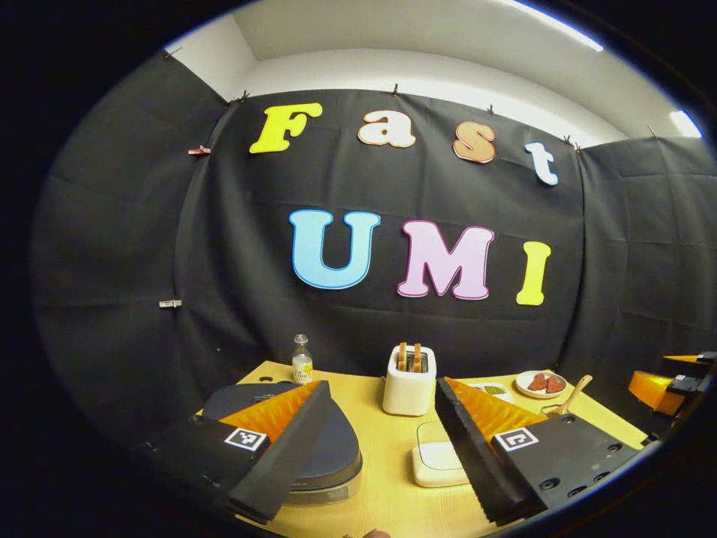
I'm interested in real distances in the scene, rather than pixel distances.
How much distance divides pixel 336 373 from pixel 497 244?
2.738 ft

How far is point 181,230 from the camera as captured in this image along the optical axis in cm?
79.7

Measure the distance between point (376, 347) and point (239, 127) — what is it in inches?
50.91

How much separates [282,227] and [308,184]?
0.699 ft

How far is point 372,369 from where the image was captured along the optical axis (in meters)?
0.817

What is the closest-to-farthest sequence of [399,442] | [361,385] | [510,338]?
[399,442]
[361,385]
[510,338]

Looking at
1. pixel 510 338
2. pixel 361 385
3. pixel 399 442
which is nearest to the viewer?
pixel 399 442

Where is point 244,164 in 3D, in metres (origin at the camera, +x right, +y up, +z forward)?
(-0.508, 0.512, 0.867)

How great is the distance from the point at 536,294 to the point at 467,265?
35.4 centimetres

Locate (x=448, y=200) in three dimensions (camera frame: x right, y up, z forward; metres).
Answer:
(0.337, 0.299, 0.830)

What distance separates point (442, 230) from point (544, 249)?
477mm

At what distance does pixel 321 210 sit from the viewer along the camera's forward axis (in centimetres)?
85.6

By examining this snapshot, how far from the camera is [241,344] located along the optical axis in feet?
2.799

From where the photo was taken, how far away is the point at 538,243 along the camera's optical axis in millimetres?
788

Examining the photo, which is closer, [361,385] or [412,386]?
[412,386]

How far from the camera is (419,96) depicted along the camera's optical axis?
2.709 feet

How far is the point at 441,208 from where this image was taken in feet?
2.731

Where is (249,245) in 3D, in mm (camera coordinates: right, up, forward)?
(-418, 103, 847)

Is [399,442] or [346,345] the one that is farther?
[346,345]

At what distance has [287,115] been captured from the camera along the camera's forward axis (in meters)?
0.860

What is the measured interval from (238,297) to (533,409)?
3.654 feet

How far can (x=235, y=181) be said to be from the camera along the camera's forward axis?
854mm
